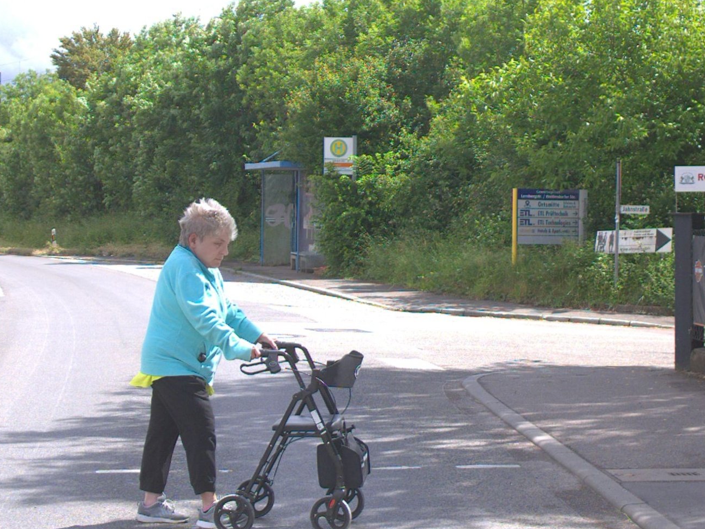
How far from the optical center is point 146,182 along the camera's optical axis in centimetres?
7647

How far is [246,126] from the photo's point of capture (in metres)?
61.6

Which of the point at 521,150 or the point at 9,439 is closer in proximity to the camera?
the point at 9,439

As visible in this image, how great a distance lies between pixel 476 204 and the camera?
4319 centimetres

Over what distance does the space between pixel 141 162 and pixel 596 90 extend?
141ft

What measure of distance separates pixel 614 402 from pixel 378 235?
30621 millimetres

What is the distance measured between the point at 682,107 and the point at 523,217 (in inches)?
178

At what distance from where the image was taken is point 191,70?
64648mm

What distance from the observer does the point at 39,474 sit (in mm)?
11060

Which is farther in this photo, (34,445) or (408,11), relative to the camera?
(408,11)

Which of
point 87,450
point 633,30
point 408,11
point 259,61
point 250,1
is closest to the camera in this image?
point 87,450

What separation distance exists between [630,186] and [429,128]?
10902 millimetres

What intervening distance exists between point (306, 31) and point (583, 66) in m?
19.7

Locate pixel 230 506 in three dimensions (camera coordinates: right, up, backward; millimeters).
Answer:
(-570, -1123, -8745)

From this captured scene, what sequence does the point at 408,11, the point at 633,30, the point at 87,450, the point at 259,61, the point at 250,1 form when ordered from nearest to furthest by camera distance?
the point at 87,450
the point at 633,30
the point at 408,11
the point at 259,61
the point at 250,1

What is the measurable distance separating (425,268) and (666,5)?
8.14m

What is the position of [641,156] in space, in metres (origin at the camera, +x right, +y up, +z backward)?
(5.76, 2.14, -37.34)

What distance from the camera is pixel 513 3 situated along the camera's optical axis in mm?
40456

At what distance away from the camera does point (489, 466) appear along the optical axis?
11169mm

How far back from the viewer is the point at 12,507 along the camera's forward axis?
9.64 meters

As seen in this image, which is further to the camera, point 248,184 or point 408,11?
point 248,184

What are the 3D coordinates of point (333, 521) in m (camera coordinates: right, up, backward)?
(-0.09, -1.17, -8.60)

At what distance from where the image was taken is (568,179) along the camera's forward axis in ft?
118
